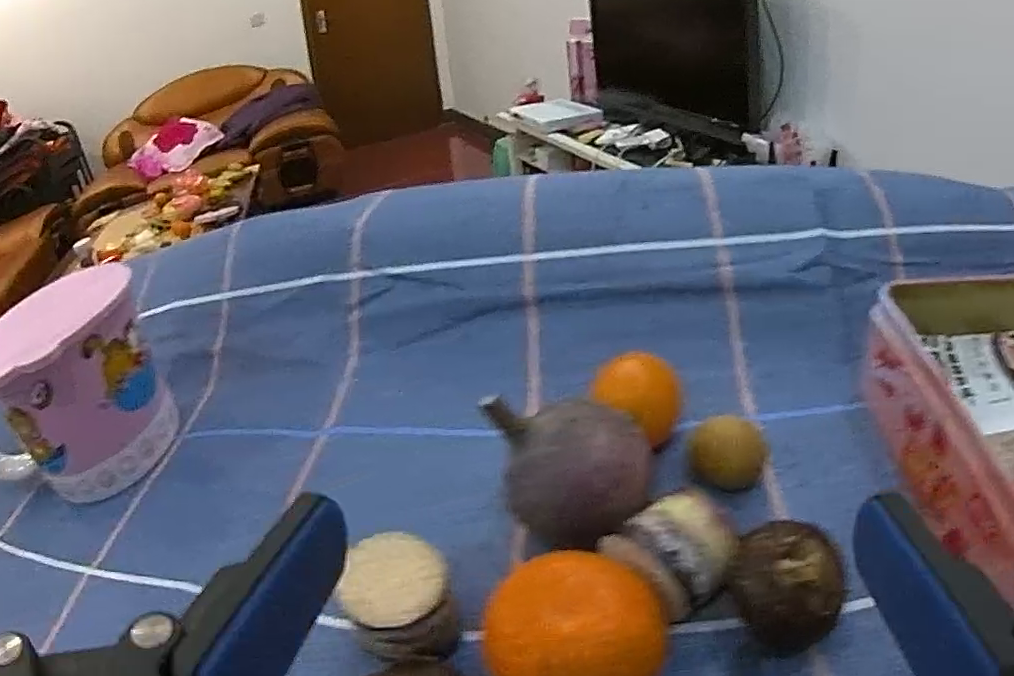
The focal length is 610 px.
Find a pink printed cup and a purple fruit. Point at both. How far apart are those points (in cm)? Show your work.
Pink printed cup: pixel (84, 342), depth ≈ 19.0 cm
Purple fruit: pixel (578, 469), depth ≈ 17.5 cm
Difference in the image plane ≈ 21.3 cm
Depth difference = 19.0 - 17.5 = 1.5 cm
Distance = sqrt(difference in the image plane^2 + depth difference^2) = sqrt(21.3^2 + 1.5^2) = 21.4 cm
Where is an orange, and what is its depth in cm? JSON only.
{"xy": [573, 627], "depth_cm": 13.3}
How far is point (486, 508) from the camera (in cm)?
21.0
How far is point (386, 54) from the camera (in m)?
3.839
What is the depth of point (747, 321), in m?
0.274
